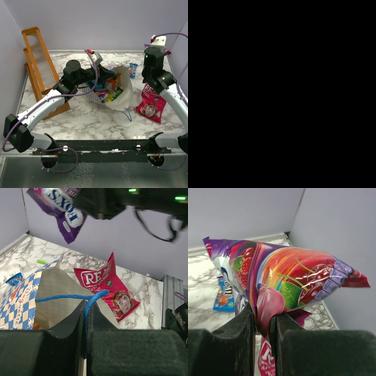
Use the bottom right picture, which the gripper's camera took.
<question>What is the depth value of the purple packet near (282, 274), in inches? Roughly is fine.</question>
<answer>4 inches</answer>
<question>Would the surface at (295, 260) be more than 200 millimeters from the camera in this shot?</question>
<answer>no</answer>
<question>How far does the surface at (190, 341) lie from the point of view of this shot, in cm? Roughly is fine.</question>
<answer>3 centimeters</answer>
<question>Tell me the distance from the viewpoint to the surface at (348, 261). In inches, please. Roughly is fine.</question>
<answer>19 inches</answer>
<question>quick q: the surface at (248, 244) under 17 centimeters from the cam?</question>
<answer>yes</answer>
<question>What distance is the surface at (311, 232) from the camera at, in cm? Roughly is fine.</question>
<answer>60 centimeters</answer>
